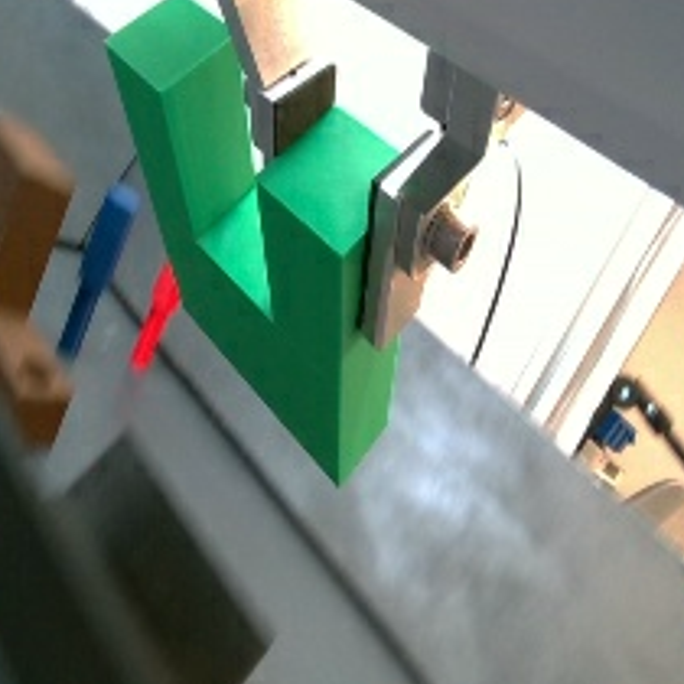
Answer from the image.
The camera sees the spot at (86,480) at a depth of 25.9 cm.
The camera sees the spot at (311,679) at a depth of 28.3 cm.
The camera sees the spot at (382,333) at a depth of 12.9 cm.
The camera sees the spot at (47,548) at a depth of 17.4 cm.
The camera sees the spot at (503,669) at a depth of 35.2 cm.
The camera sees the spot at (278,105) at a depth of 12.5 cm.
